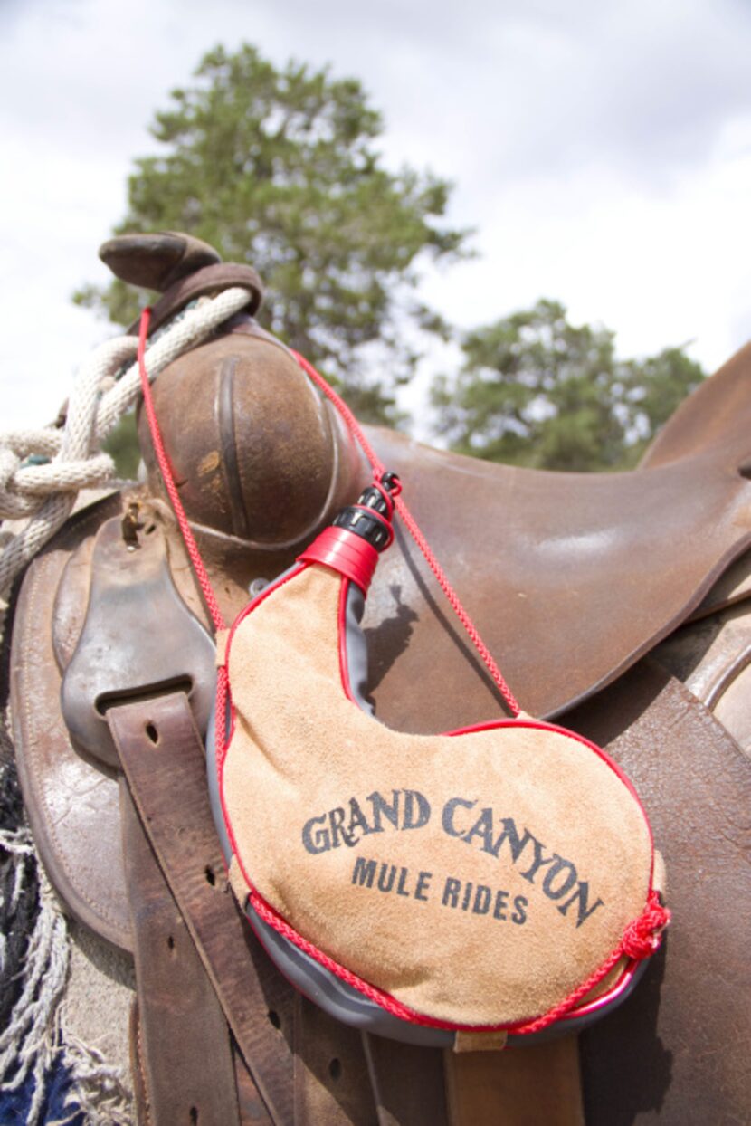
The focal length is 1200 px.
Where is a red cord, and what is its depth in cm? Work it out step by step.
Pixel: (378, 476)
Edge pixels: (138, 368), (520, 710)
Apparent span = √((520 − 138)² + (710 − 368)²) = 513 px
Physical span ≈ 30.7 cm
Depth = focal length × physical span / apparent span = 1200 × 30.7 / 513 = 71.8 cm
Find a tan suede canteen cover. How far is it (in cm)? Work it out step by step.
Pixel: (419, 831)
Edge pixels: (230, 689), (618, 973)
Apparent span = √((618 − 230)² + (973 − 689)²) = 481 px
Physical span ≈ 22.4 cm
Depth = focal length × physical span / apparent span = 1200 × 22.4 / 481 = 55.9 cm
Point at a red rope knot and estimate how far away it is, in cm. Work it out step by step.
Pixel: (645, 929)
Edge pixels: (631, 958), (659, 896)
Apparent span = √((659 − 631)² + (958 − 896)²) = 68 px
Physical span ≈ 3.1 cm
Depth = focal length × physical span / apparent span = 1200 × 3.1 / 68 = 54.7 cm
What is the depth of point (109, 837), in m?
0.685
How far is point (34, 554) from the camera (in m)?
0.788
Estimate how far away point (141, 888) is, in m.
0.646
